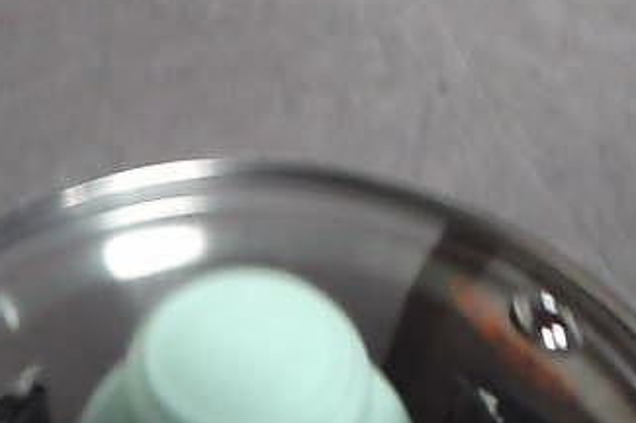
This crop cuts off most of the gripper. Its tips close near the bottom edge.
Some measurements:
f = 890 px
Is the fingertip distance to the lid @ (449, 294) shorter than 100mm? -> Yes.
